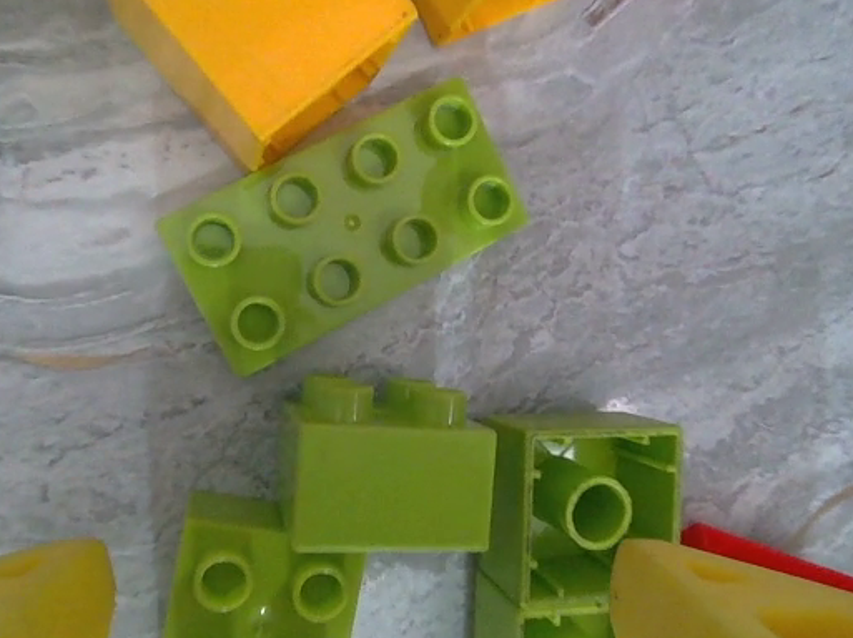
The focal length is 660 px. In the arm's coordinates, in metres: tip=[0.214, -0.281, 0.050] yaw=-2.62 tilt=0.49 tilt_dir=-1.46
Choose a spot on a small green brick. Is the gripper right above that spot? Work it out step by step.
Small green brick: pixel (386, 472)
Going straight down, the gripper lands at: (352, 561)
Gap right in the picture ≈ 0.005 m
Gap up in the picture ≈ 0.013 m
Picture right, in the arm's axes = (cos(yaw), sin(yaw)) = (cos(-2.62), sin(-2.62)) = (-0.867, -0.498)
Picture up, in the arm's axes = (-sin(yaw), cos(yaw)) = (0.498, -0.867)
Move = gap right * picture right + gap up * picture up = 0.005 * (-0.867, -0.498) + 0.013 * (0.498, -0.867) = (0.002, -0.014) m
New position = tip + move = (0.214, -0.281) + (0.002, -0.014) = (0.216, -0.295) m
Distance to move = sqrt(0.002^2 + (-0.014)^2) = 0.014 m
Lined up (within 0.02 m)? 0.014 < 0.02, so yes
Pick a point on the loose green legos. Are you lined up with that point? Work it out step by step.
Loose green legos: pixel (345, 223)
Going straight down, the gripper lands at: (352, 561)
Gap right in the picture ≈ 0.003 m
Gap up in the picture ≈ 0.055 m
Picture right, in the arm's axes = (cos(yaw), sin(yaw)) = (cos(-2.62), sin(-2.62)) = (-0.867, -0.498)
Picture up, in the arm's axes = (-sin(yaw), cos(yaw)) = (0.498, -0.867)
Move = gap right * picture right + gap up * picture up = 0.003 * (-0.867, -0.498) + 0.055 * (0.498, -0.867) = (0.025, -0.049) m
New position = tip + move = (0.214, -0.281) + (0.025, -0.049) = (0.239, -0.330) m
Distance to move = sqrt(0.025^2 + (-0.049)^2) = 0.055 m
Lined up (within 0.02 m)? 0.055 >= 0.02, so no
